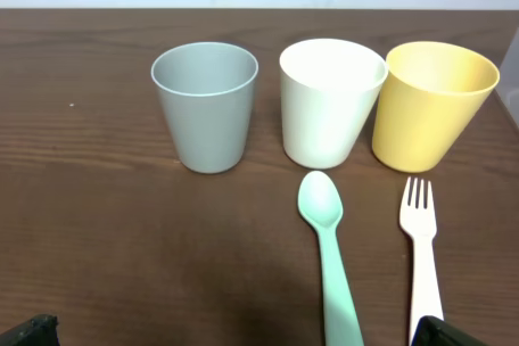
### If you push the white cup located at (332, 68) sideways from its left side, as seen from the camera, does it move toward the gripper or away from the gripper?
away from the gripper

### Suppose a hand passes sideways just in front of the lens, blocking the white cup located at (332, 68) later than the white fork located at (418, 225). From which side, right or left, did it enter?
right

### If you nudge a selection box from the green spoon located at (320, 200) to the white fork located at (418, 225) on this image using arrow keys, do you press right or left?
right

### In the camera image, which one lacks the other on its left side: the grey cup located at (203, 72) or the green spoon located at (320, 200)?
the grey cup

